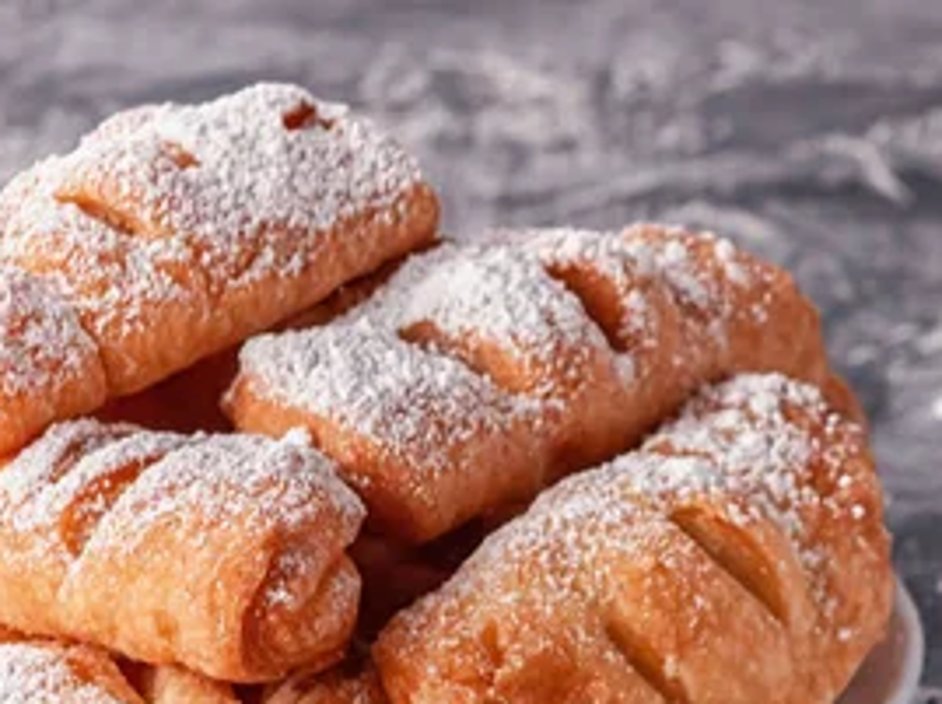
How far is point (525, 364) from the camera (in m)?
0.799
